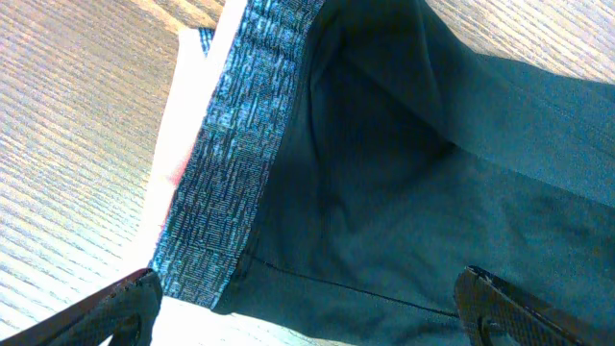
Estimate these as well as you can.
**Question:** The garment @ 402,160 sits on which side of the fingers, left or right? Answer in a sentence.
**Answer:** With respect to the fingers, the garment @ 402,160 is located on the right.

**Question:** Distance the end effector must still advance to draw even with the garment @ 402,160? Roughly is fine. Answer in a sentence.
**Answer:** The forward offset of the garment @ 402,160 from the gripper's fingertips along the tool axis is 11 cm.

